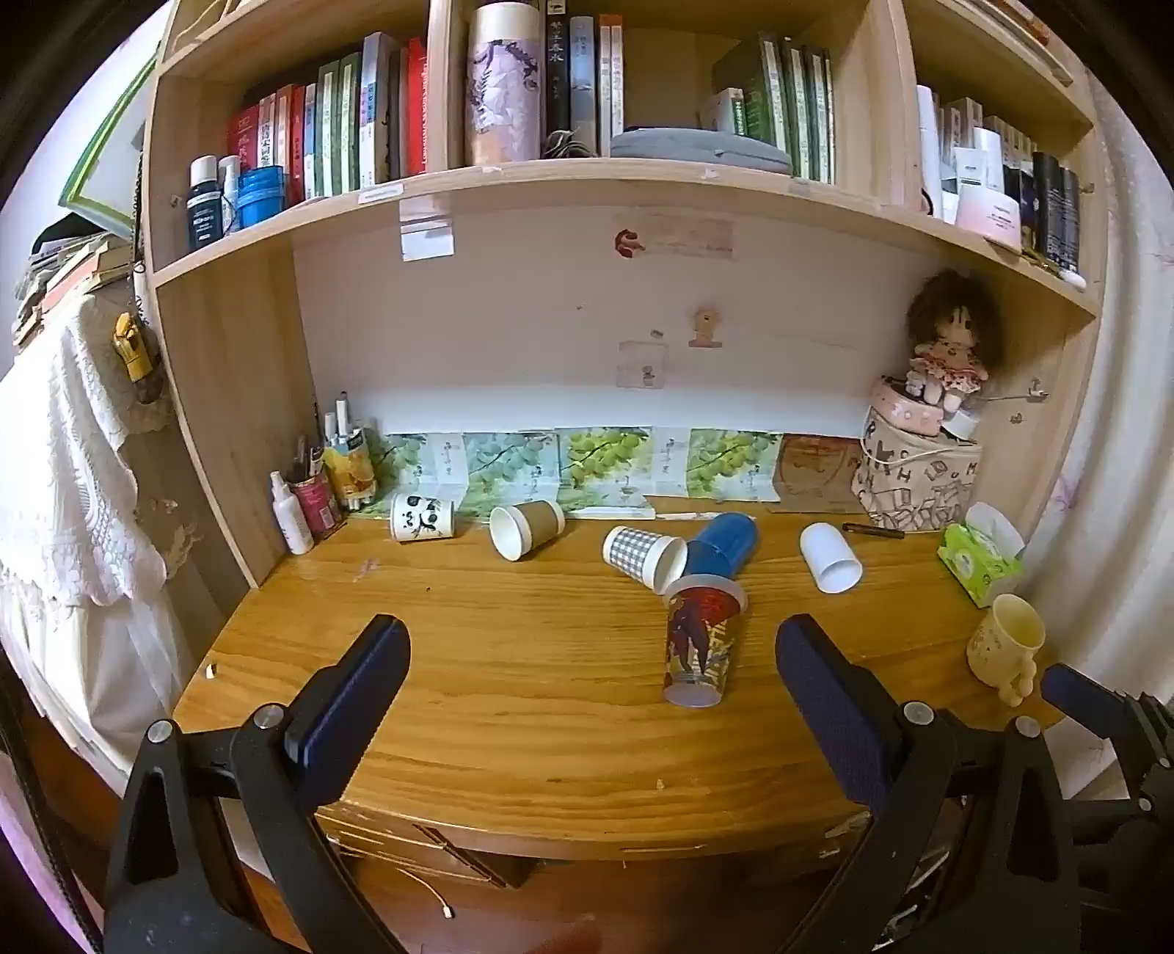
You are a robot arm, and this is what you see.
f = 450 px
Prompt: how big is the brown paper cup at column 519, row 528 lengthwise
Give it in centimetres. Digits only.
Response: 10.0

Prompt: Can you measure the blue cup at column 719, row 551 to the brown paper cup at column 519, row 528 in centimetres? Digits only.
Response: 24.2

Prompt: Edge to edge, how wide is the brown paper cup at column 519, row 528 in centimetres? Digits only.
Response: 6.0

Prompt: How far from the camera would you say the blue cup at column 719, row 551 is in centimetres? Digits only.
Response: 50.7

